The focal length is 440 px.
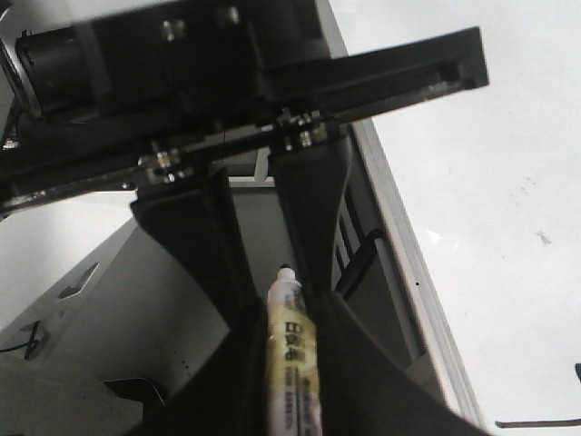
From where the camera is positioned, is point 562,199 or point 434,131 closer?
point 562,199

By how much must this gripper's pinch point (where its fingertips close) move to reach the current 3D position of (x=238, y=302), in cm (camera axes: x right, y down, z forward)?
(-1.9, -0.2, 2.6)

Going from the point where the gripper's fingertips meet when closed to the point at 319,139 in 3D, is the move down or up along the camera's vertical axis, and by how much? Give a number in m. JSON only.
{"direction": "up", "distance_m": 0.052}

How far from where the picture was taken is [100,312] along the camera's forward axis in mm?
893

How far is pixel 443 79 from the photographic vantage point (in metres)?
0.134

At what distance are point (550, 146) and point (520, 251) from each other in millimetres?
82

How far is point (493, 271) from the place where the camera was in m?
0.311

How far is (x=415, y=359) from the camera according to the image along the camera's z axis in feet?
1.101

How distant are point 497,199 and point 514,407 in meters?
0.141

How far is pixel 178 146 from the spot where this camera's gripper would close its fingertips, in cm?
6.0

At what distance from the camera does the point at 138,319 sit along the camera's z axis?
93.5 centimetres

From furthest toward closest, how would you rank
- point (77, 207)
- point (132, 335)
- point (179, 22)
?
point (132, 335) → point (77, 207) → point (179, 22)

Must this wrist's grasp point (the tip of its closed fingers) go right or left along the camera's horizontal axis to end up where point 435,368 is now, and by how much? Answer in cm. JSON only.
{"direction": "right", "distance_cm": 9.4}

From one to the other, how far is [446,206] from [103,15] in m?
0.292

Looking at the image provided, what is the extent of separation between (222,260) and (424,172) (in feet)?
0.898

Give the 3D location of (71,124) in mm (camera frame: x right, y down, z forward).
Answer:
(-64, -24, 128)

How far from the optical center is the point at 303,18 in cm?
11.4

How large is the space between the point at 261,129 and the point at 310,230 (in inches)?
1.34

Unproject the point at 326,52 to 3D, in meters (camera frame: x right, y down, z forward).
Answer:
(0.008, -0.042, 0.119)

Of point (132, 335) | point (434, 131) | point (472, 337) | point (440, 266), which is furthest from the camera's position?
point (132, 335)

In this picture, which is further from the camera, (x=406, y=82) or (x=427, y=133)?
(x=427, y=133)

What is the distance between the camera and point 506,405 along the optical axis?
276 mm

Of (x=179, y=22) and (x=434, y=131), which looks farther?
(x=434, y=131)

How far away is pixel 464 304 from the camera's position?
312 mm

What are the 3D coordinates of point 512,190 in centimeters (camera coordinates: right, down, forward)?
(15.9, -1.3, 32.8)

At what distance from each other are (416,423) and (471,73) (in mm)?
109

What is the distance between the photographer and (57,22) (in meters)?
0.166
